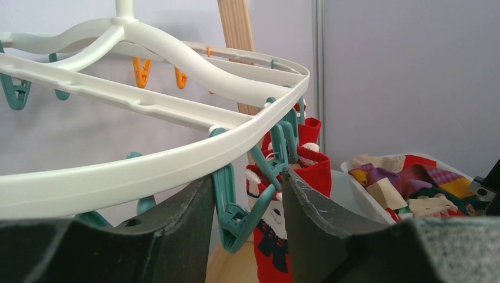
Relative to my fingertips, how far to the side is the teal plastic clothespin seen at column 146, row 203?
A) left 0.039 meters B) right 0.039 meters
A

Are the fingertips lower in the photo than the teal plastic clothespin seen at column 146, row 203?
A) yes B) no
B

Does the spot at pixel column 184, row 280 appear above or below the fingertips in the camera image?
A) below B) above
A

